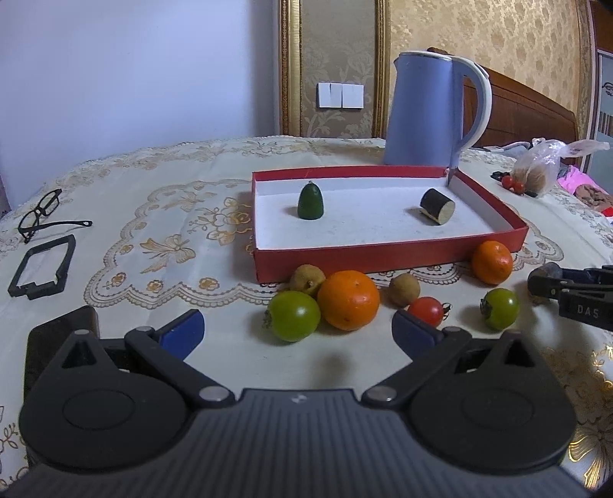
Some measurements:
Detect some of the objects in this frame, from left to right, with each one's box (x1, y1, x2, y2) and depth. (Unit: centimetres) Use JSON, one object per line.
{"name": "red and white box", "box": [252, 165, 528, 283], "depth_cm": 32.4}
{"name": "green tomato", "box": [266, 290, 321, 342], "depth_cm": 17.7}
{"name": "dark green avocado", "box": [297, 181, 324, 220], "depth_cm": 32.0}
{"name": "blue electric kettle", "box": [384, 51, 492, 168], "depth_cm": 42.6}
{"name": "red cherry tomato", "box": [407, 297, 444, 327], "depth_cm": 18.4}
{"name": "black cylindrical piece", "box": [420, 188, 455, 225], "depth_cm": 31.0}
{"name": "green tomato", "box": [480, 288, 519, 331], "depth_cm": 17.4}
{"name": "red cherry tomato", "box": [513, 181, 526, 195], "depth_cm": 42.8}

